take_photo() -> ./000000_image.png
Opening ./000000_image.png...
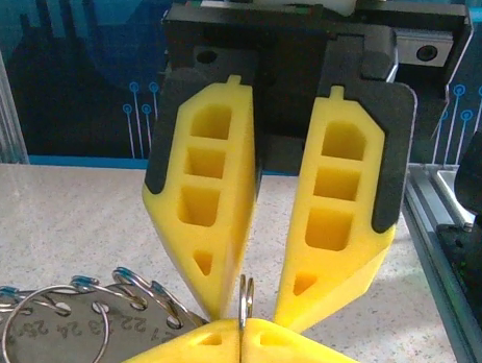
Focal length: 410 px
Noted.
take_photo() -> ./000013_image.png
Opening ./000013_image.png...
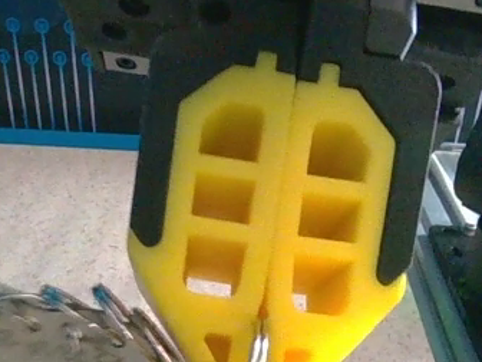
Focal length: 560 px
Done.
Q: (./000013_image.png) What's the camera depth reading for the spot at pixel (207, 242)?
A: 9.9 centimeters, roughly.
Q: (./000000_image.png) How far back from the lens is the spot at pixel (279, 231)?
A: Roughly 50.6 centimeters from the viewpoint.
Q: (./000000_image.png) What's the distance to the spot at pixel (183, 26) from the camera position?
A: About 12.7 centimeters from the camera.
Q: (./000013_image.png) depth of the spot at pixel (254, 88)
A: Maybe 10.1 centimeters.
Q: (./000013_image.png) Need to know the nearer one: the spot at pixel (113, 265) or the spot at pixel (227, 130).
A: The spot at pixel (227, 130) is nearer the lens.
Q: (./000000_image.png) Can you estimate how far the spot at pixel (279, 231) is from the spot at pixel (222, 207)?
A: 40.7 centimeters
